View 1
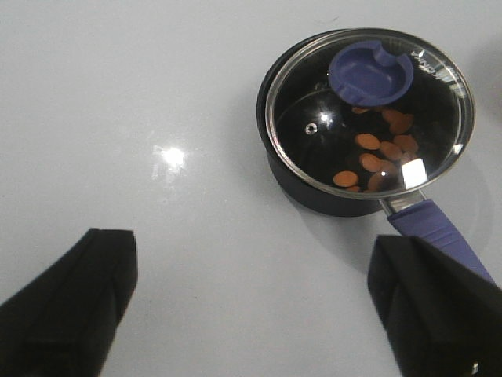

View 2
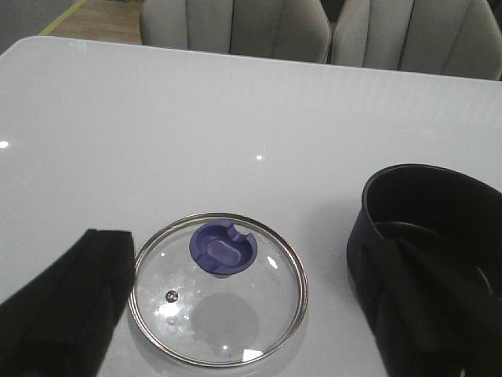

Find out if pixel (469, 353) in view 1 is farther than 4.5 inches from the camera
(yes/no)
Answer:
no
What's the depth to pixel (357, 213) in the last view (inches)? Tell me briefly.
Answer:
19.1 inches.
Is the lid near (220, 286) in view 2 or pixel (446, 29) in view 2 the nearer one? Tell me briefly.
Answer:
the lid near (220, 286) in view 2
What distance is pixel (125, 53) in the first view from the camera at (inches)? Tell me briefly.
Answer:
Close to 19.8 inches.
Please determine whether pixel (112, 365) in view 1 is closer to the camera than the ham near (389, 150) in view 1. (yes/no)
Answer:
no
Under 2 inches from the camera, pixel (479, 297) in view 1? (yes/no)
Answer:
no
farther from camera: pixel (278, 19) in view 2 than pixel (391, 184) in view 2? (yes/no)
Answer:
yes
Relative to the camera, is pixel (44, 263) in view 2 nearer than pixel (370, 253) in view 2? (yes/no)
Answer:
no
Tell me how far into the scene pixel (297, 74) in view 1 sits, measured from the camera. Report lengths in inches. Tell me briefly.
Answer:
14.5 inches from the camera.
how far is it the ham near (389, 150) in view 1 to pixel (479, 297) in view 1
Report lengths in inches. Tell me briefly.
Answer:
9.8 inches or so.
